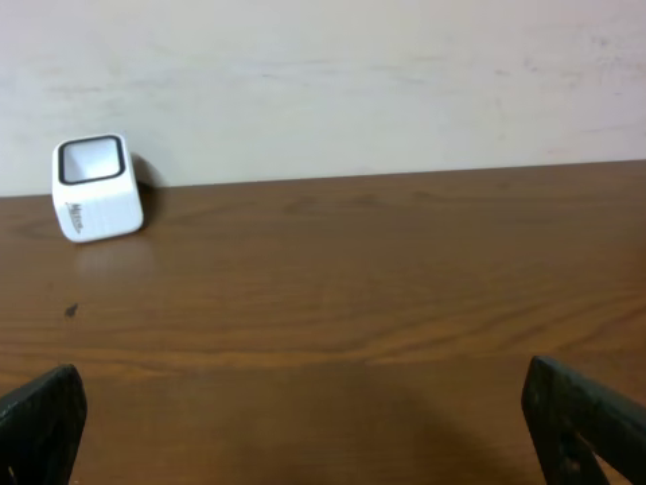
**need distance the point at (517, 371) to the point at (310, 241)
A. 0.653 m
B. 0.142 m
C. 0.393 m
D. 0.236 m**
D

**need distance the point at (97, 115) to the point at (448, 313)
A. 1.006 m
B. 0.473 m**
B

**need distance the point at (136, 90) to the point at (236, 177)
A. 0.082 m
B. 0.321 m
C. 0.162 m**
C

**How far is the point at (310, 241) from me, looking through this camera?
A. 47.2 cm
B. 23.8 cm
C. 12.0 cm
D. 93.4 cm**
A

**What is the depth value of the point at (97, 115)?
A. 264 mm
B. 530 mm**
B

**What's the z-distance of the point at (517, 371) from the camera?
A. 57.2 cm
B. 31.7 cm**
B

